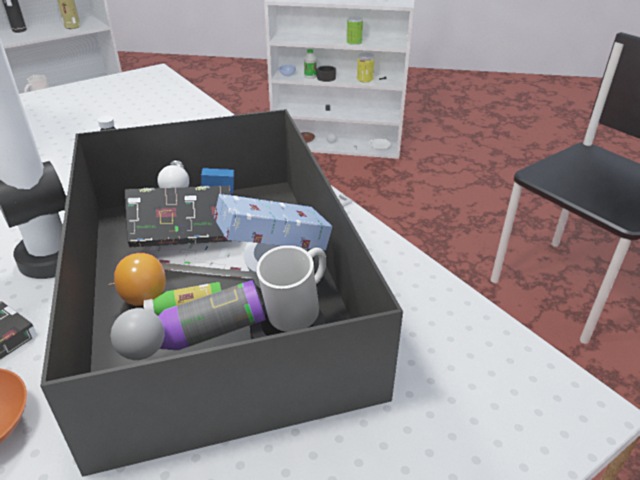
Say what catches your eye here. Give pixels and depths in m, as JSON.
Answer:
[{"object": "block", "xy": [218, 178], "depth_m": 1.017}, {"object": "bottle", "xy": [211, 316], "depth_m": 0.761}]

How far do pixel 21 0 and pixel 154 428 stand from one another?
2.117 m

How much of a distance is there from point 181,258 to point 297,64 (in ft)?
6.816

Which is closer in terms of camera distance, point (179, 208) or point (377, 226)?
point (179, 208)

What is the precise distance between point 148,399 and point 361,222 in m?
0.587

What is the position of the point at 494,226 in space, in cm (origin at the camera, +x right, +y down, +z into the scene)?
(75.1, -5.8, 240.5)

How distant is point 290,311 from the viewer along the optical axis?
30.10 inches

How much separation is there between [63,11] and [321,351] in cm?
203.5

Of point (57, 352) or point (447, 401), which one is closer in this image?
point (57, 352)

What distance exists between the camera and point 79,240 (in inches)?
34.49

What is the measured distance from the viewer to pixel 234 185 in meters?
1.184

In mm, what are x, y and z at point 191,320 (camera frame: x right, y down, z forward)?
(-174, 109, 758)

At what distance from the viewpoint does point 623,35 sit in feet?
5.884

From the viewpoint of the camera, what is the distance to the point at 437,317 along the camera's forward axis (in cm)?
89.0

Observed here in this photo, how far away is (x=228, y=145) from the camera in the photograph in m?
1.127

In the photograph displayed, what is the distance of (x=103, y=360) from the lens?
81.4cm

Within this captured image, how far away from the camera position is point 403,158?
288.7 centimetres
